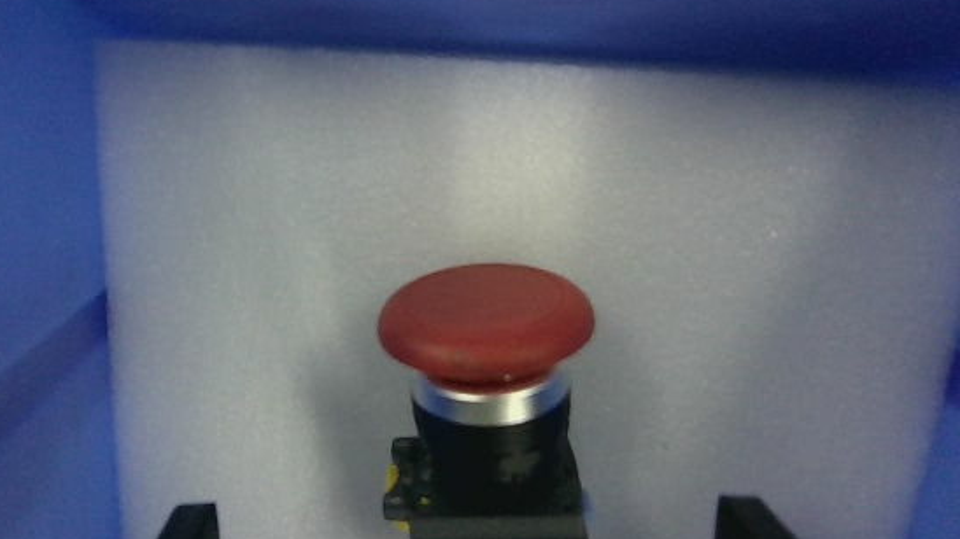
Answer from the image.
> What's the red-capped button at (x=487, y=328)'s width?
4.0 cm
